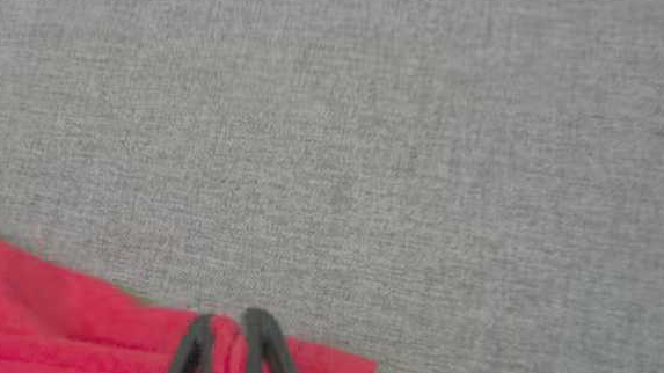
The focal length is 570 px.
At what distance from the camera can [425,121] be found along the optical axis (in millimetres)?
148

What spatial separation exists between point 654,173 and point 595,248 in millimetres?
23

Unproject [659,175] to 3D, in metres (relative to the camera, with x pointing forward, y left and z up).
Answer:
(0.143, -0.072, 0.002)

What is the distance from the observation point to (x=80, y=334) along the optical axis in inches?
4.62

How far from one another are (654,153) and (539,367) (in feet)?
0.187

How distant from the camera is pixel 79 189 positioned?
139mm

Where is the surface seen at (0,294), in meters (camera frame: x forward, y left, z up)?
(0.116, 0.074, -0.024)

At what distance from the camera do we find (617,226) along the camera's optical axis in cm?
13.8

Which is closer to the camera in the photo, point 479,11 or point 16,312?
point 16,312

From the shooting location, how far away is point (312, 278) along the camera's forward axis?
0.433 feet

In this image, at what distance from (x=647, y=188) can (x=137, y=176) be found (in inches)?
4.67

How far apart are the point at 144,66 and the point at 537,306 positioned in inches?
4.50

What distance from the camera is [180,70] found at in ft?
0.504

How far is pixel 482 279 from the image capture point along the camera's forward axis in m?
0.133

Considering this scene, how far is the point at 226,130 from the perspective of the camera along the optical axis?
0.146 meters

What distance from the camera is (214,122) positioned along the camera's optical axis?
5.78 inches

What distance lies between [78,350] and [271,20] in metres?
0.101

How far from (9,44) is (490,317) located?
0.493 ft

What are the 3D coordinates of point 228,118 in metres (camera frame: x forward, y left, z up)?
(0.147, 0.027, 0.017)
